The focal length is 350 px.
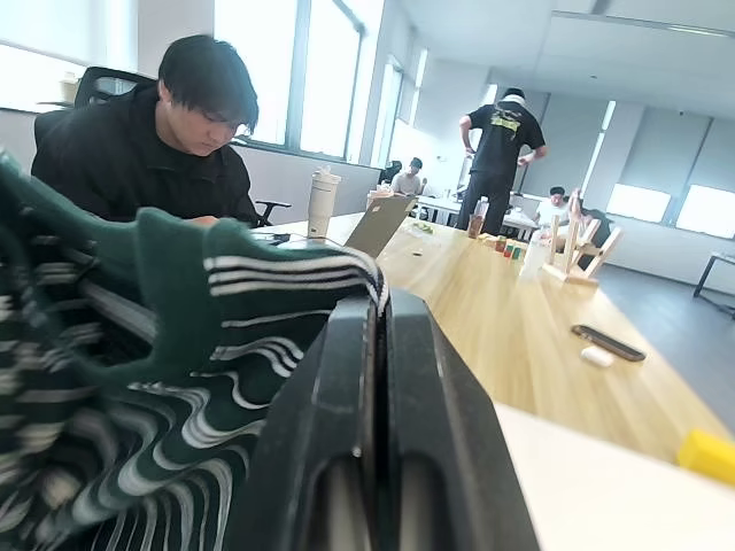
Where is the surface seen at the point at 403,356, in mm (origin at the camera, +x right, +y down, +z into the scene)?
(6, 13, 67)

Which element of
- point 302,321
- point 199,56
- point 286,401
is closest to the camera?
point 286,401

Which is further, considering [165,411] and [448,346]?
[165,411]

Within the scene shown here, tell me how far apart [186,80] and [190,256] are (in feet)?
2.926

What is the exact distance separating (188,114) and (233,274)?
0.898m

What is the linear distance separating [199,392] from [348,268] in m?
0.067

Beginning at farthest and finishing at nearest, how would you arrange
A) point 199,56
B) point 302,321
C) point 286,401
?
point 199,56 > point 302,321 > point 286,401

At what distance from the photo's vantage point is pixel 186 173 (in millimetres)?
915

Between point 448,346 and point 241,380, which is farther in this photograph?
point 241,380

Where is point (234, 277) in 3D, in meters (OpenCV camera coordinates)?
(-0.037, -0.003, 0.094)

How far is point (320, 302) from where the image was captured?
96 millimetres

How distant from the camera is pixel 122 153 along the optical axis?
826mm

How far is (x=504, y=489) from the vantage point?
0.053 metres

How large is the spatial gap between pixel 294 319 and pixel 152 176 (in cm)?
97.1

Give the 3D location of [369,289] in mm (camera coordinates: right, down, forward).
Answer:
(-1, 0, 91)

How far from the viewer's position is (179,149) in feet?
2.933

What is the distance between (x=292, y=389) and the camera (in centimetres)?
6.5

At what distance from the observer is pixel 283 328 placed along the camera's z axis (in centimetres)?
10.1

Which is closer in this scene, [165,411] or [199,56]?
[165,411]

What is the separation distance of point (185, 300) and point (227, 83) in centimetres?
87.9

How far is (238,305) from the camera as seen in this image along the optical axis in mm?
97

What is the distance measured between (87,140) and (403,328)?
1.040m

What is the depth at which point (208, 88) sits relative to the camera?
2.550ft
